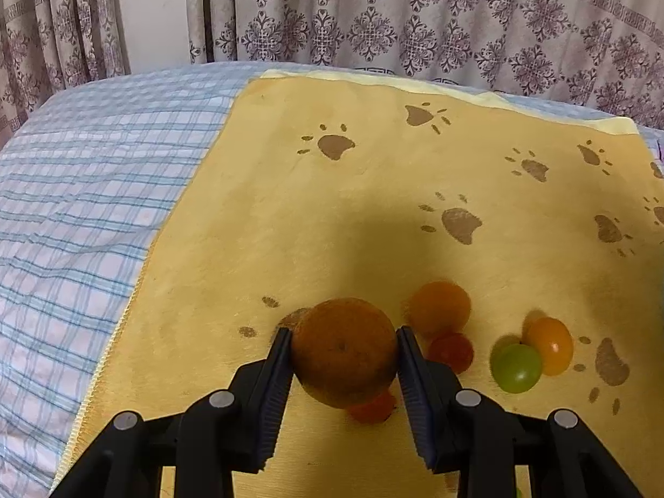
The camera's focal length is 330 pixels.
Q: Suppose a sound pulse were emitted from the camera. Which would it hit sooner, the large orange fruit at x=343, y=351 or the yellow-orange fruit at x=551, y=344?
A: the large orange fruit
Q: If the camera were centred on the smaller orange fruit at x=440, y=308 and should pan to centre the yellow-orange fruit at x=551, y=344, which pan direction would be an error, right or left?
A: left
Q: Cutting a strip off one side of this photo to lose the yellow-orange fruit at x=551, y=344 but keep the smaller orange fruit at x=440, y=308, which side should I cut, left or right?
A: right
Q: Trimming a strip off just one side edge, which side, right or left, would you crop to cut out the large orange fruit at x=343, y=351 but keep the green fruit at x=516, y=367?
A: left
